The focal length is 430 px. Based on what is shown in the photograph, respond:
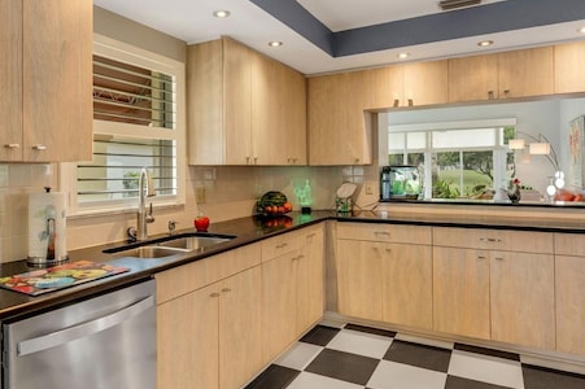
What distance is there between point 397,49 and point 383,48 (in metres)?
0.11

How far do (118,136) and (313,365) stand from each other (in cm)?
194

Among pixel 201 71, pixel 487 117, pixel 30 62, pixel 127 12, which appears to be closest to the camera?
pixel 30 62

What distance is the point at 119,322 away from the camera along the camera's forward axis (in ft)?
5.23

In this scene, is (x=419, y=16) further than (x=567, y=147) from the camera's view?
No

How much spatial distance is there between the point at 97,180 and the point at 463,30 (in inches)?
105

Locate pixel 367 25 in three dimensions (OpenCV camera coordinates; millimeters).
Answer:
(589, -1348, 3390)

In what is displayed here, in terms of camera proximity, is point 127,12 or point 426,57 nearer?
point 127,12

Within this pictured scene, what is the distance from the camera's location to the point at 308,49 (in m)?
3.24

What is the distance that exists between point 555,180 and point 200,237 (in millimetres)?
4899

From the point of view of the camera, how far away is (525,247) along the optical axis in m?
3.15

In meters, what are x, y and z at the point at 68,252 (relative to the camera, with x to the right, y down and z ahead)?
(-1.13, 0.29, 2.06)

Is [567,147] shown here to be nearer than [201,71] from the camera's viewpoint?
No

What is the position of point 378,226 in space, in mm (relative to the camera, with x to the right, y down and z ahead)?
(678, 250, 3551)

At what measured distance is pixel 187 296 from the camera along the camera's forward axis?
203 cm

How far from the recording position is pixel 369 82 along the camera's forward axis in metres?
3.85

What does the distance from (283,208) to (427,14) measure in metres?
1.89

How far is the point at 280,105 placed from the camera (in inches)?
141

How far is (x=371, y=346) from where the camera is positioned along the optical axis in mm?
3260

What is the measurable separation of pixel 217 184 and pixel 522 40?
2.46 meters

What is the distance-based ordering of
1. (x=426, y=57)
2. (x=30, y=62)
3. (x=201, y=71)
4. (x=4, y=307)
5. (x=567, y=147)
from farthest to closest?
(x=567, y=147) → (x=426, y=57) → (x=201, y=71) → (x=30, y=62) → (x=4, y=307)

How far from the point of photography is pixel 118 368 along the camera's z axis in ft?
5.31

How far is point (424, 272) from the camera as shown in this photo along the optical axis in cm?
341
